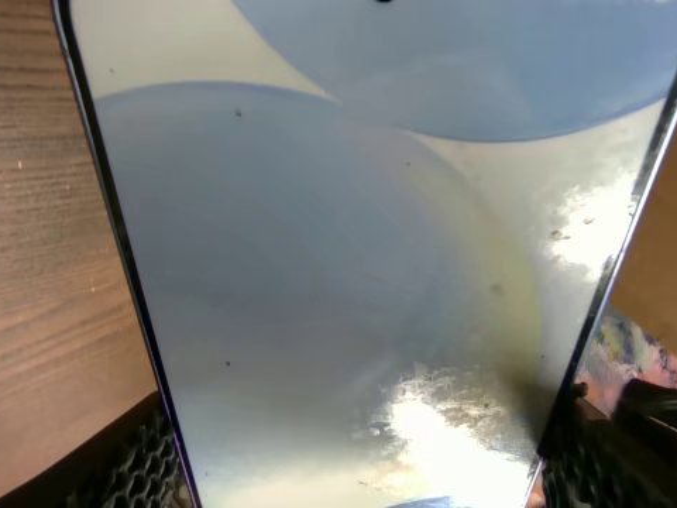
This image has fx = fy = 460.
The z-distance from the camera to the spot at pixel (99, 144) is 6.2 cm.
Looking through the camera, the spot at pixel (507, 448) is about 8.8 cm away.
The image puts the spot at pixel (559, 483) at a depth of 8.2 cm.
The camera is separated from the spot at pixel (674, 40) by 5.5 cm.
